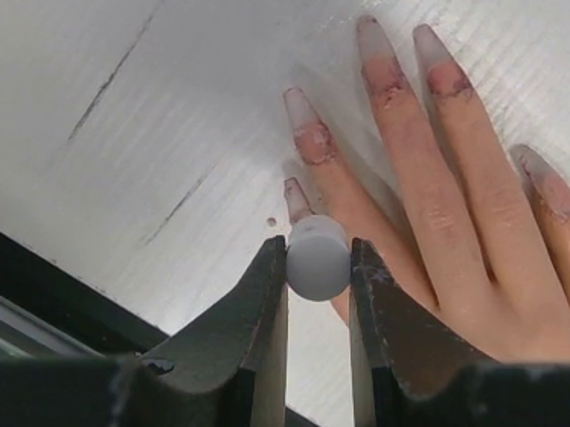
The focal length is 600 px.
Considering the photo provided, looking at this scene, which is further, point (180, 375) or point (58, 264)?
point (58, 264)

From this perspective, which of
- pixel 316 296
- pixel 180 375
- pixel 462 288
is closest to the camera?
pixel 180 375

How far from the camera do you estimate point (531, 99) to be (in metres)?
0.182

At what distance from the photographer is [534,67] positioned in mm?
178

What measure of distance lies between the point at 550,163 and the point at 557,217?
19mm

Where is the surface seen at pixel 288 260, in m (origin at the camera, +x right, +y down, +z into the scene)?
(0.001, 0.010, 0.133)

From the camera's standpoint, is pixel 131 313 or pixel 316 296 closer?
pixel 316 296

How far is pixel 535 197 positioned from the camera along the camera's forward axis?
0.186 meters

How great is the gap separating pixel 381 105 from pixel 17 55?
110 mm

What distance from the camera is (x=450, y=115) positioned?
0.170 m

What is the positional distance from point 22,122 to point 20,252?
1.92 inches

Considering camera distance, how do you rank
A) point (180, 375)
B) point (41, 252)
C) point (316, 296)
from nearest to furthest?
1. point (180, 375)
2. point (316, 296)
3. point (41, 252)

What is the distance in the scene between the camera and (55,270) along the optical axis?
0.713 feet

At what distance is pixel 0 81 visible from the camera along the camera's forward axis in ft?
0.611

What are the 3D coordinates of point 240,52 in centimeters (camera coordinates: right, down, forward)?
(-1.3, -4.8, 17.9)

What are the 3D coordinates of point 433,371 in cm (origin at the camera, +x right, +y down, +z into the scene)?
(1.8, 1.9, 7.1)

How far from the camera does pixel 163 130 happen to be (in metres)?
0.191

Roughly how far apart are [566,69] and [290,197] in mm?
95

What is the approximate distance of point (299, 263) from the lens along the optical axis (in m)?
0.136

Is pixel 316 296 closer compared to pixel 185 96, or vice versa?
pixel 316 296

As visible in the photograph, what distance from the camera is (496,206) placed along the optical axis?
17.1cm

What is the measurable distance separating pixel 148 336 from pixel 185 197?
6.2 cm

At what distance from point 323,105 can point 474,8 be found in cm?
5.4
